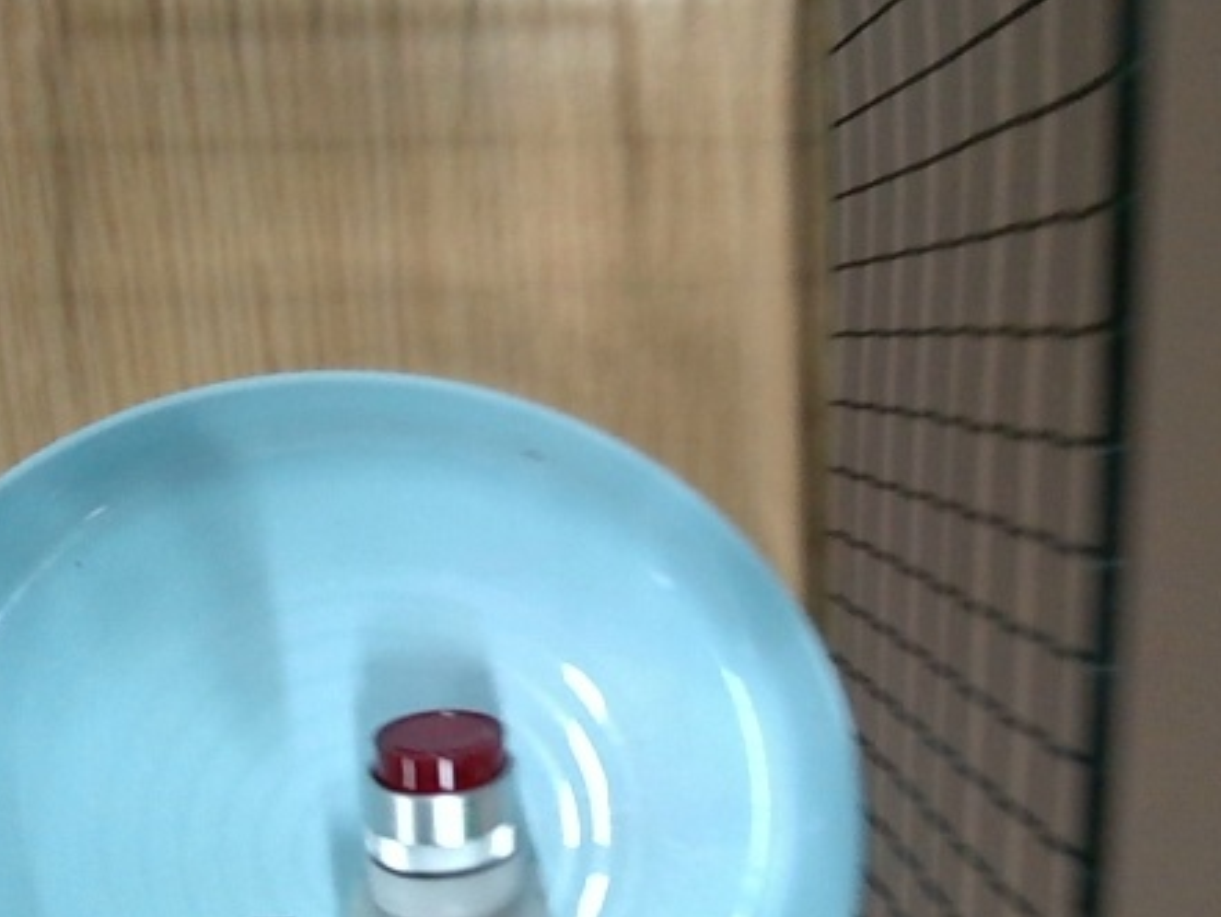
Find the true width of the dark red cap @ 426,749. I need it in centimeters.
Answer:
About 2.2 cm.
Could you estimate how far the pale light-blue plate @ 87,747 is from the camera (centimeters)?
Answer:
About 19.3 cm.
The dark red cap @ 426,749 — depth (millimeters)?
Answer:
About 185 mm.
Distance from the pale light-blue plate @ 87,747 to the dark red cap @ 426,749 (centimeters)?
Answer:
About 6.4 cm.
